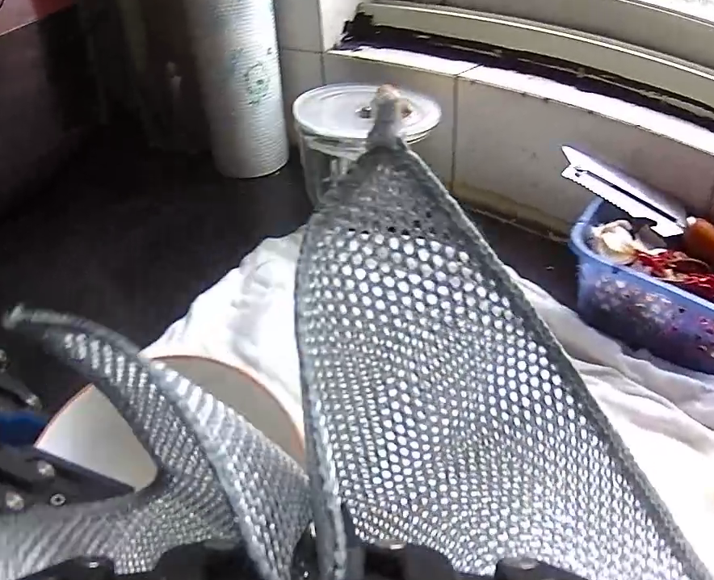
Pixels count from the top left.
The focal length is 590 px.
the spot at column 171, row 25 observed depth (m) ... 0.536
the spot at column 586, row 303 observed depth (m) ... 0.344
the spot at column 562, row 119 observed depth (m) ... 0.397
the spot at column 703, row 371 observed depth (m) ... 0.307
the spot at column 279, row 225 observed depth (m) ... 0.455
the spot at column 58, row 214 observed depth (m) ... 0.497
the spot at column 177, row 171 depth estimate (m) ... 0.547
